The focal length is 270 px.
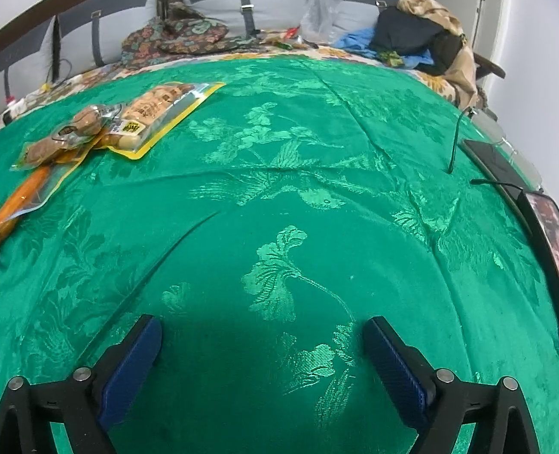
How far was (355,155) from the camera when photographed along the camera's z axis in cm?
20.5

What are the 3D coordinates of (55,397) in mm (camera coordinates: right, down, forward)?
(-65, 49, 44)

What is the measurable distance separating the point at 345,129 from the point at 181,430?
0.254 m

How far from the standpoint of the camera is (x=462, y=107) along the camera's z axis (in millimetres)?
771

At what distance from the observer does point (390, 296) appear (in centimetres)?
12.4

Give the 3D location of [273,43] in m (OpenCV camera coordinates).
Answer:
(-0.009, -0.684, 0.815)

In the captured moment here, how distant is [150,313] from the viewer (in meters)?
0.112

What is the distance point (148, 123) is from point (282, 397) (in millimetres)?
236

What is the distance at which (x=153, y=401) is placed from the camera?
0.280 ft

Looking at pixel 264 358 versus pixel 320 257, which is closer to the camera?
pixel 264 358

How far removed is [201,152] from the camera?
0.200 metres

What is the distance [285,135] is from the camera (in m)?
0.220

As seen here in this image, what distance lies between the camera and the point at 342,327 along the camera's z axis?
113 millimetres

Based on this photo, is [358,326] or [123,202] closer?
[358,326]

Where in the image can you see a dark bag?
(422, 35)

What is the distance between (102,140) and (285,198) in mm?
184

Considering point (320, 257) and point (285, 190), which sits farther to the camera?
point (285, 190)

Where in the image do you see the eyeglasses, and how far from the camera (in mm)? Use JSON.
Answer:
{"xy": [454, 142], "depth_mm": 243}

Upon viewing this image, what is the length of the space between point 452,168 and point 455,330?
0.528ft
